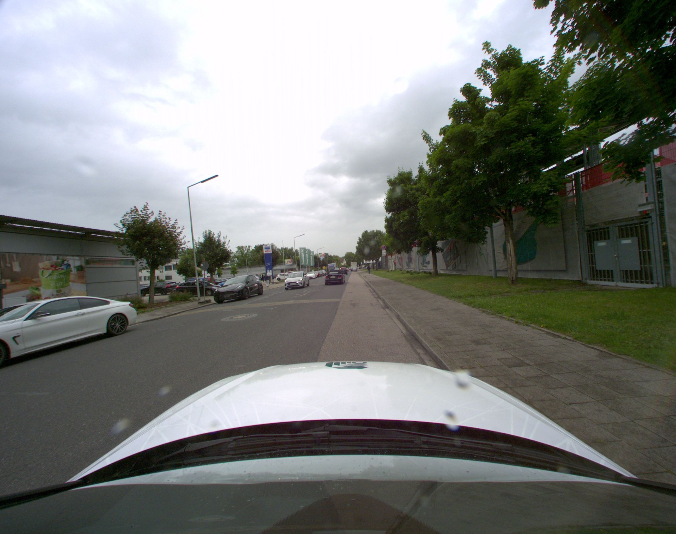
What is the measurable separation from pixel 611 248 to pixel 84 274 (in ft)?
85.2

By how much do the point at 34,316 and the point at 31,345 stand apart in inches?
26.8

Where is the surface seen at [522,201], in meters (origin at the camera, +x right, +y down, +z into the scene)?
(6.68, -2.34, 9.39)

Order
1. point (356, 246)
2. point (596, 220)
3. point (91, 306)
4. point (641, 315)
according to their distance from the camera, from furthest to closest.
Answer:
point (356, 246) → point (596, 220) → point (91, 306) → point (641, 315)

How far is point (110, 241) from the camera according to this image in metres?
17.7

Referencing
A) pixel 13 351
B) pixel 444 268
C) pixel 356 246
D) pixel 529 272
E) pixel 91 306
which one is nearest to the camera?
pixel 13 351

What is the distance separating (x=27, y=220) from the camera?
12059mm

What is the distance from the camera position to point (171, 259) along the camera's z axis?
1786 cm

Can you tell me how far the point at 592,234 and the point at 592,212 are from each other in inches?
30.1

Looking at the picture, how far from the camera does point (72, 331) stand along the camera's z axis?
6614 millimetres

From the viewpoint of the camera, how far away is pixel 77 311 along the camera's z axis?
6.84 meters

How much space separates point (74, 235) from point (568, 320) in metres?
23.2

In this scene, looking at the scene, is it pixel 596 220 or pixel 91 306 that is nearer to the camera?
pixel 91 306

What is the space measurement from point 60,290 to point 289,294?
12711 millimetres

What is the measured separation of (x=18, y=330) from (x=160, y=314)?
303 inches

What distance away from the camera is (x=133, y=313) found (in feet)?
28.1

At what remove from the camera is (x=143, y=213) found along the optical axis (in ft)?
53.3

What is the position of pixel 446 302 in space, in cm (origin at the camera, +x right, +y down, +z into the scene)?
(349, 123, 846)

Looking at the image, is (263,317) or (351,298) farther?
(351,298)

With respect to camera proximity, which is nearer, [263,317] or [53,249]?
[263,317]

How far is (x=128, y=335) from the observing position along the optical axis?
7315mm

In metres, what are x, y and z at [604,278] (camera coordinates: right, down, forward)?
(9.12, 0.46, 8.82)

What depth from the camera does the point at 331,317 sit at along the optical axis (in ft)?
25.2
